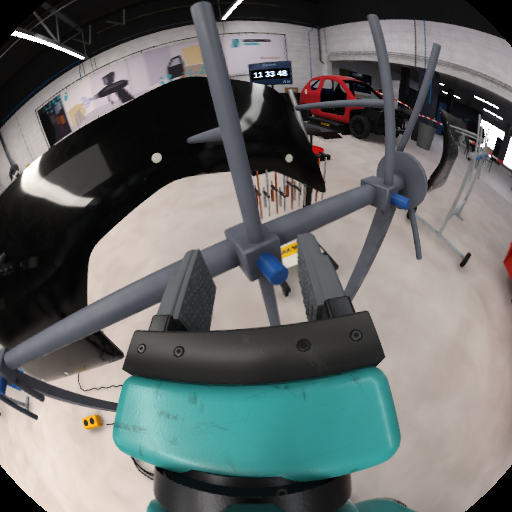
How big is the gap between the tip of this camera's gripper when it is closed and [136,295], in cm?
17.4

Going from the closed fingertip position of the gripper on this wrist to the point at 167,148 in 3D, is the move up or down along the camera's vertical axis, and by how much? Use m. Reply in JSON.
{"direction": "up", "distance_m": 0.230}

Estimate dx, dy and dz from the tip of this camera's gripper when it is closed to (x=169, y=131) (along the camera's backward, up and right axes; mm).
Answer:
(-206, 269, -181)

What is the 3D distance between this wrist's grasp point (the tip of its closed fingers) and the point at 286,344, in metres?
0.077

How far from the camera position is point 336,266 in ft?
4.377

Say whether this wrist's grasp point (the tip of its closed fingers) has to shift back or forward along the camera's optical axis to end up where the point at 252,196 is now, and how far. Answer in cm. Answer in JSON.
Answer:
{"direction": "forward", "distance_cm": 6.5}

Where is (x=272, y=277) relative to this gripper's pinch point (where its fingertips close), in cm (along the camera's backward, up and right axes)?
(-7.8, -1.7, 2.0)

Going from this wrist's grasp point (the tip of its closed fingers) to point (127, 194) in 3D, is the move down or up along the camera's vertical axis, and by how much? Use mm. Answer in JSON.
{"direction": "up", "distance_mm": 136}

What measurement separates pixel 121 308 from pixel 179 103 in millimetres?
421

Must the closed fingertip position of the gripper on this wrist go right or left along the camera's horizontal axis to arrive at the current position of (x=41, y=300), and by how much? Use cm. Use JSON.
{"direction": "left", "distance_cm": 57.6}

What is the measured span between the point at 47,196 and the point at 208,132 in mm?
416

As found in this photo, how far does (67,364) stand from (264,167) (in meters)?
1.008

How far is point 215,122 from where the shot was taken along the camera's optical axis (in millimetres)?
366

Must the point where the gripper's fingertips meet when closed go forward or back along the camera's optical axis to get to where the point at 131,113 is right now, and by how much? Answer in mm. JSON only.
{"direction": "forward", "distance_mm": 166}

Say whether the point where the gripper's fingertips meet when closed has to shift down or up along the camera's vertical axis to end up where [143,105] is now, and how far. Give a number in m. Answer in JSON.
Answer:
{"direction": "up", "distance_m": 0.339}

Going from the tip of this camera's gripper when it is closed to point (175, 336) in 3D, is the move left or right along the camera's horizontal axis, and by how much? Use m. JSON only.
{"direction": "left", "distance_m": 0.028}

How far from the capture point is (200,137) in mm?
242

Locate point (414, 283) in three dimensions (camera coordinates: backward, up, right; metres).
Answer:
(-1.259, -0.225, 1.296)

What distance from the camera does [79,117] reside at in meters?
3.881

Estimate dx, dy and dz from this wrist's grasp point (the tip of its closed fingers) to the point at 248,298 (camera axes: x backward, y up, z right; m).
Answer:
(-1.244, -0.293, -0.050)
